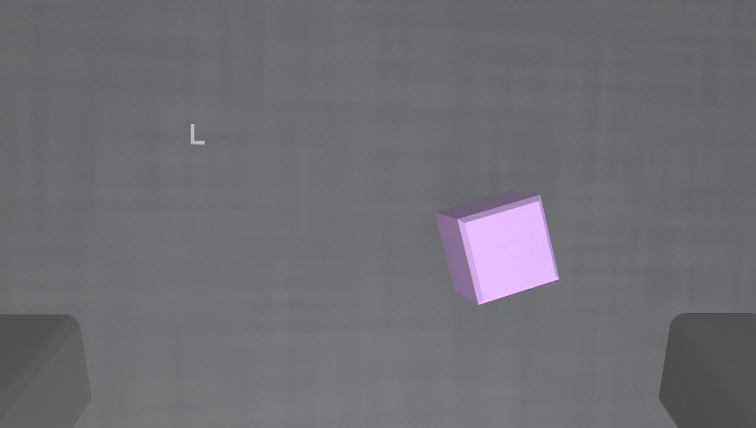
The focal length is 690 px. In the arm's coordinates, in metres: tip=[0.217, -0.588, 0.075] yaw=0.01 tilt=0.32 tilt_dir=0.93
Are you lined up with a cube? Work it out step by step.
Cube: at (497, 245)
Going straight down, the gripper lands at: (328, 290)
Error right in the picture ≈ 0.030 m
Error up in the picture ≈ 0.012 m
Picture right, in the arm's axes = (cos(yaw), sin(yaw)) = (cos(0.01), sin(0.01)) = (1.000, 0.010)
Picture up, in the arm's axes = (-sin(yaw), cos(yaw)) = (-0.010, 1.000)
Move = error right × picture right + error up × picture up = 0.030 × (1.000, 0.010) + 0.012 × (-0.010, 1.000) = (0.030, 0.012) m
Goal = tip + move = (0.217, -0.588) + (0.030, 0.012) = (0.247, -0.576) m
Length of the move = √(0.030² + 0.012²) = 0.032 m
Lined up (within 0.02 m)? 0.032 ≥ 0.02, so no
